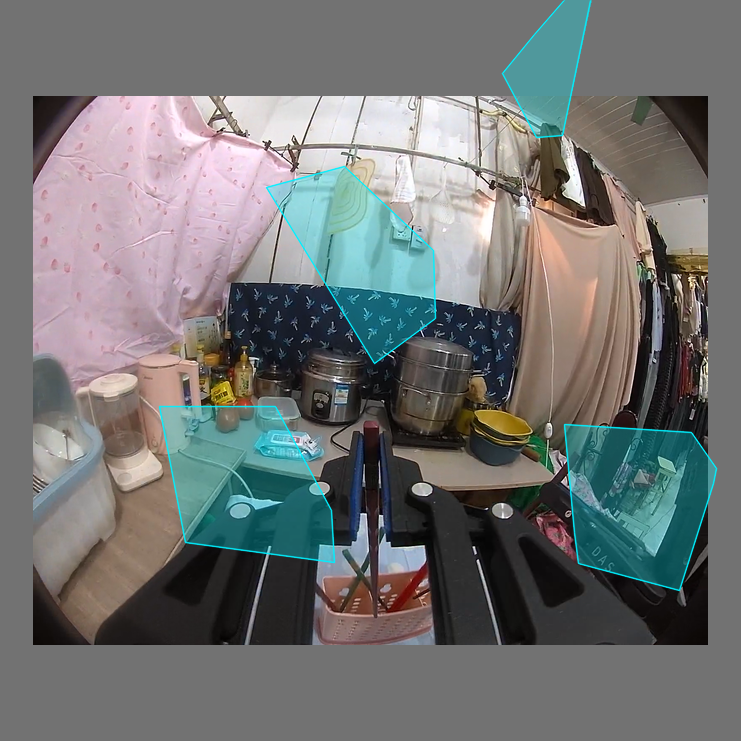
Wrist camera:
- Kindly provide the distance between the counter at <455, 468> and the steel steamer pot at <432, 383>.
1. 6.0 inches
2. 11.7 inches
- 2
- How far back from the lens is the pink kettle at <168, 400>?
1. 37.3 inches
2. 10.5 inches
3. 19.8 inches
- 3
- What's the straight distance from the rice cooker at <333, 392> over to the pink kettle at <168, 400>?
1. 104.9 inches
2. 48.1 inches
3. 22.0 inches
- 3
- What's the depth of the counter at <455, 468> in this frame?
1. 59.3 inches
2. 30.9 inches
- 2
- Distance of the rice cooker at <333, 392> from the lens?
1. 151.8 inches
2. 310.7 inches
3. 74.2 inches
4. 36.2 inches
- 4
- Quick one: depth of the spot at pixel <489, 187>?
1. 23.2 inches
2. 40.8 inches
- 2
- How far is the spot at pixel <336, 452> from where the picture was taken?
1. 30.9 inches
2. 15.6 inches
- 1
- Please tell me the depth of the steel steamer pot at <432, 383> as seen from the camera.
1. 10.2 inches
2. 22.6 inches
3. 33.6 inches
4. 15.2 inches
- 3
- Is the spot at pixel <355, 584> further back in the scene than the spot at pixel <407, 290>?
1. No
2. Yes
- 1
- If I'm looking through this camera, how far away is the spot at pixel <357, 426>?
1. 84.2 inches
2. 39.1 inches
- 2
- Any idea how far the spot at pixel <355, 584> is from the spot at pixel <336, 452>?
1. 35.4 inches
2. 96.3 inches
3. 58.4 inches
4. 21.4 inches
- 4
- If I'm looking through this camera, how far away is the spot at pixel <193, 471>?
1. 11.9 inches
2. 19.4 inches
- 2
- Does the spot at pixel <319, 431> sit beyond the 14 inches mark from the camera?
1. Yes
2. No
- 1
